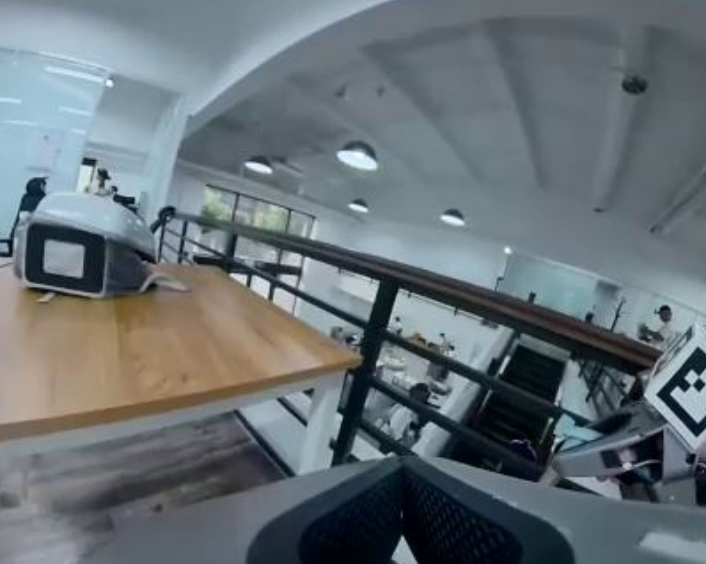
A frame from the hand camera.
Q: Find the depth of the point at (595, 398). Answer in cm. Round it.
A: 209cm
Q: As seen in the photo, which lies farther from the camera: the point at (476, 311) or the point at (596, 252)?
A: the point at (596, 252)
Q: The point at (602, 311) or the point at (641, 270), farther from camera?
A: the point at (602, 311)
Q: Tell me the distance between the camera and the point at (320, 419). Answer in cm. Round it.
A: 63cm
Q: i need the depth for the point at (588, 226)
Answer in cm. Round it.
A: 425cm
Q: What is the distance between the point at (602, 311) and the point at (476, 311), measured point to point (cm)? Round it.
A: 622cm
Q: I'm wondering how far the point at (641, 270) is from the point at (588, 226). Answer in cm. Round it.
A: 147cm
